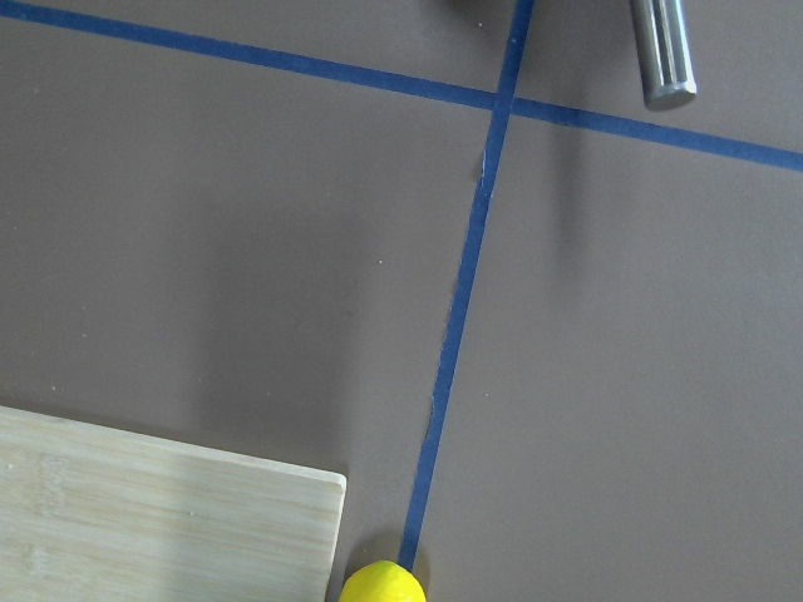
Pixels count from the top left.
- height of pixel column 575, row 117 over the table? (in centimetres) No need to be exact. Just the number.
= 0
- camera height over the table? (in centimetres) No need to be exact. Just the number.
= 34
